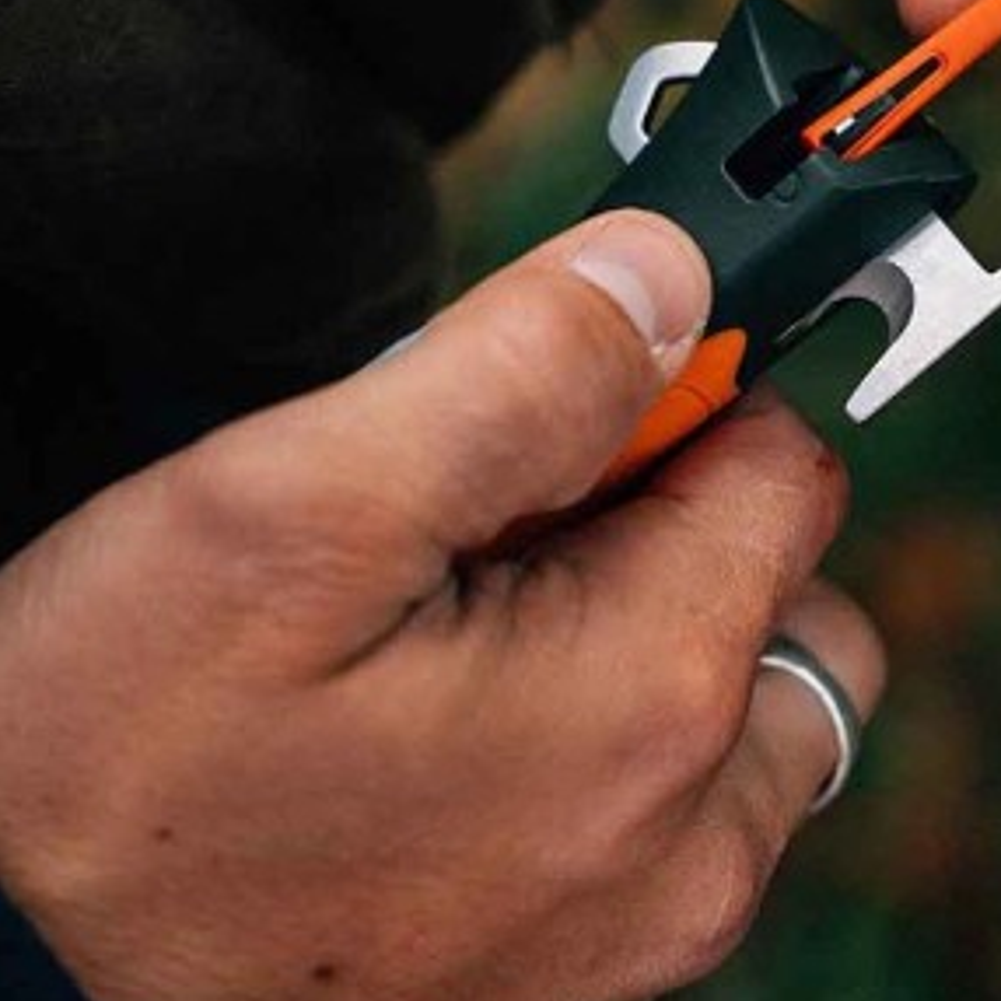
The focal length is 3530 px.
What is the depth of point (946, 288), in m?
0.337
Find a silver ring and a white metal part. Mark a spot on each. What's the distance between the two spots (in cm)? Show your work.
Silver ring: pixel (831, 708), depth ≈ 35.9 cm
White metal part: pixel (922, 306), depth ≈ 33.7 cm
Offset across the image ≈ 4.3 cm
Depth offset = 35.9 - 33.7 = 2.2 cm
Distance = sqrt(offset across the image^2 + depth offset^2) = sqrt(4.3^2 + 2.2^2) = 4.8 cm
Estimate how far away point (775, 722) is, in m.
0.355
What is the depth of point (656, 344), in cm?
31.9
